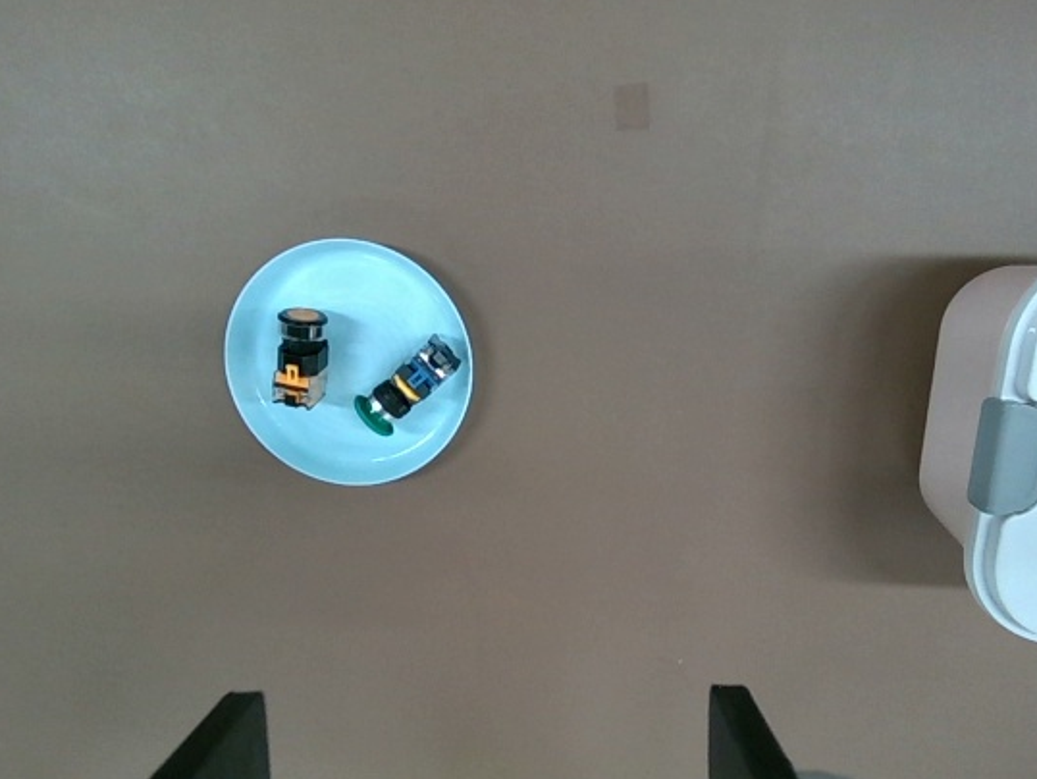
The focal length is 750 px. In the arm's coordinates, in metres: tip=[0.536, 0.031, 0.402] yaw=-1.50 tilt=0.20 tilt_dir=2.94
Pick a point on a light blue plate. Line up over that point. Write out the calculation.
Light blue plate: pixel (382, 303)
Going straight down, the gripper lands at: (554, 352)
Error right in the image ~ -0.126 m
Error up in the image ~ 0.039 m
Image right, in the arm's axes = (cos(yaw), sin(yaw)) = (cos(-1.50), sin(-1.50)) = (0.071, -0.997)
Image up, in the arm's axes = (-sin(yaw), cos(yaw)) = (0.997, 0.071)
Move = error right * image right + error up * image up = -0.126 * (0.071, -0.997) + 0.039 * (0.997, 0.071) = (0.030, 0.128) m
Target = tip + move = (0.536, 0.031) + (0.030, 0.128) = (0.566, 0.159) m
Length of the move = sqrt(0.030**2 + 0.128**2) = 0.131 m
Lined up before moving (within 0.02 m)? 0.131 >= 0.02, so no
